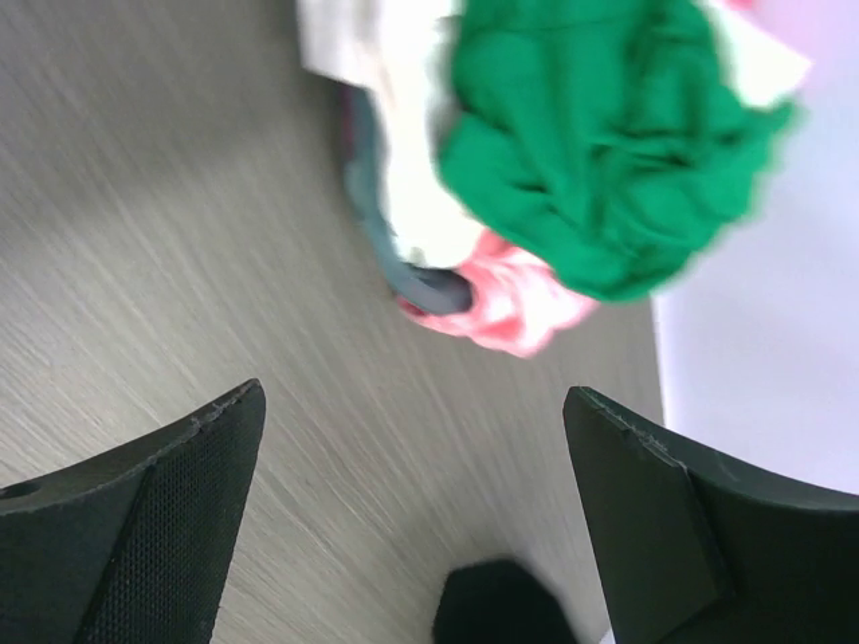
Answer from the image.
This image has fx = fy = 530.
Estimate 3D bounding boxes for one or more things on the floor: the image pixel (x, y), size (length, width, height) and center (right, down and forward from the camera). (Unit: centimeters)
1. gray cloth: [432, 291], [14.6, 4.3, 8.6], [-3.6, -6.8, 32.2] cm

